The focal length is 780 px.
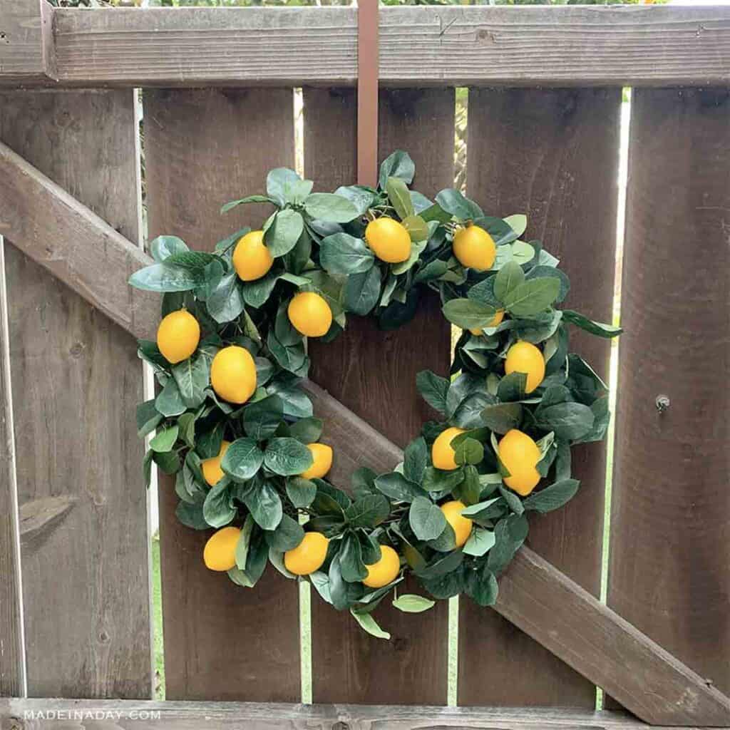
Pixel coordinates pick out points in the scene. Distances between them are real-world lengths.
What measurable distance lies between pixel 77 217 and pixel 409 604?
70cm

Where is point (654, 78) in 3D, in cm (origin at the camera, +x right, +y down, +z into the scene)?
(39, -38, 104)

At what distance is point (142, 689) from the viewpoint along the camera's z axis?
1.22 m

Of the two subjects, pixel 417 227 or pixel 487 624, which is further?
pixel 487 624

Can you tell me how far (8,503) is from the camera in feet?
3.88

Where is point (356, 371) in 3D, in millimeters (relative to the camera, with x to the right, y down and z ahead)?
(-13, 9, 1140)

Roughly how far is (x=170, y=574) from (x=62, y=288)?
1.51ft

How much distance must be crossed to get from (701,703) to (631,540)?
0.88ft

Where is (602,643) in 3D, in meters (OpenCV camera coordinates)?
(0.35, 0.41, 1.15)

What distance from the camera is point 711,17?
40.4 inches

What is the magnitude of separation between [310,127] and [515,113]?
0.95 ft

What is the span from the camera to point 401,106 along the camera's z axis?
1096 mm

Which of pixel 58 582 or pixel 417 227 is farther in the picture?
pixel 58 582

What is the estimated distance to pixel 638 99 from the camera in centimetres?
108

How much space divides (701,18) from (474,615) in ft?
2.94

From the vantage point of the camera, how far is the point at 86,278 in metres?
1.09

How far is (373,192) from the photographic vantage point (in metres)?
1.02

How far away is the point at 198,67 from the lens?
106 cm

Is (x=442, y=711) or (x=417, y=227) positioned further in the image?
(x=442, y=711)

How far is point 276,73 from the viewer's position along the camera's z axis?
1058mm

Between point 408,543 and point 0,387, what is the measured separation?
646 mm
